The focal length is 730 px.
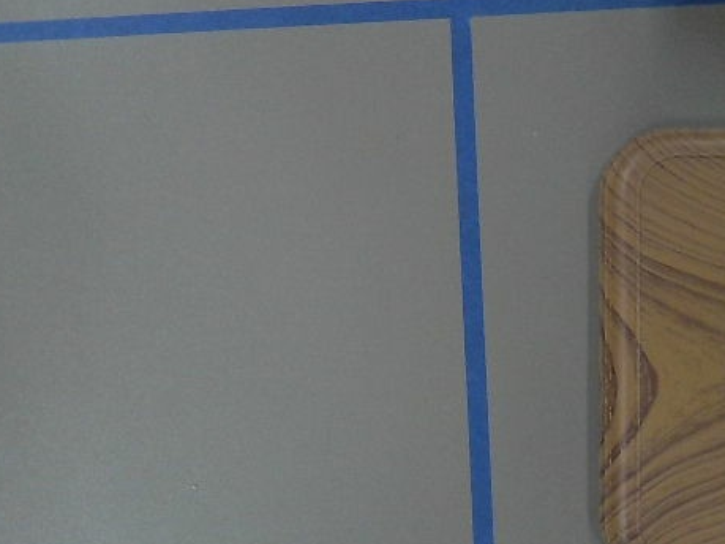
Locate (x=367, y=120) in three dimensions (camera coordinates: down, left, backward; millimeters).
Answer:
(-75, -2, -360)

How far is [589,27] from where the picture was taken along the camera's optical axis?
0.35 m

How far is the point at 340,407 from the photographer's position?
36.9 centimetres

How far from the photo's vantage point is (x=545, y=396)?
0.36m

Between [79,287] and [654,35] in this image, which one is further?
[79,287]

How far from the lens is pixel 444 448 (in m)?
0.37

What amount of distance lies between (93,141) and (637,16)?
0.28 metres

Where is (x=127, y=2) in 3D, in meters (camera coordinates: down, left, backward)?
(-0.134, 0.117, -0.364)

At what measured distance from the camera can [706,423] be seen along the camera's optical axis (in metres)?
0.34

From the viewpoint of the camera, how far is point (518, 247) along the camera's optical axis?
1.175 feet

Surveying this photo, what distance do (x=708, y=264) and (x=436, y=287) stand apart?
12.7 centimetres

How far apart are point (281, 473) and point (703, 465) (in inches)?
7.98

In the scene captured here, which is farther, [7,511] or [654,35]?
[7,511]

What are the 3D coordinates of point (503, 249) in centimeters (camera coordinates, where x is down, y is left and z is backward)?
(-1.1, -6.9, -35.9)

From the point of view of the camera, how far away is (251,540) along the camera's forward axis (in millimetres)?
376

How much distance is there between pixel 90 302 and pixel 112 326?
0.02m

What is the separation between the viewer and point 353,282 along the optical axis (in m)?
0.36

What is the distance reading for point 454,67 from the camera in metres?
0.35

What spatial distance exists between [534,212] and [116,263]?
0.21 m

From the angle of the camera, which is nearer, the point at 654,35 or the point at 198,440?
the point at 654,35

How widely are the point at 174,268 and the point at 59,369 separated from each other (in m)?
0.08
